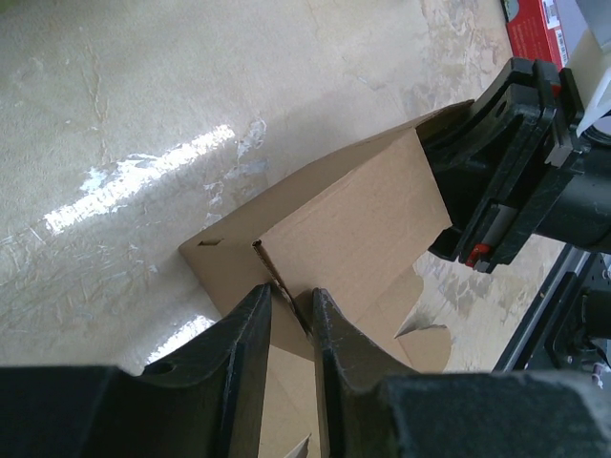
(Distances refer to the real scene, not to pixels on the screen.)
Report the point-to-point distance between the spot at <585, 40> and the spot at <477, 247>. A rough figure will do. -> 11 centimetres
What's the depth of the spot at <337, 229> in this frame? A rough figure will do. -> 16 centimetres
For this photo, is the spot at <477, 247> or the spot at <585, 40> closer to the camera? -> the spot at <585, 40>
